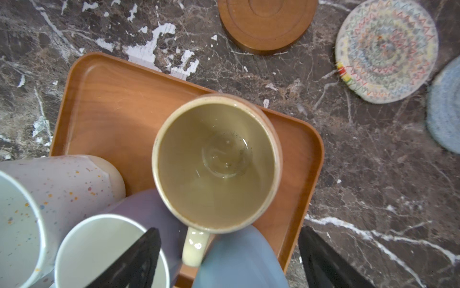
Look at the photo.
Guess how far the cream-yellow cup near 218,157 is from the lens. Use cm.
19.4 centimetres

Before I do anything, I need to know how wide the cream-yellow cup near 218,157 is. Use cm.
8.4 centimetres

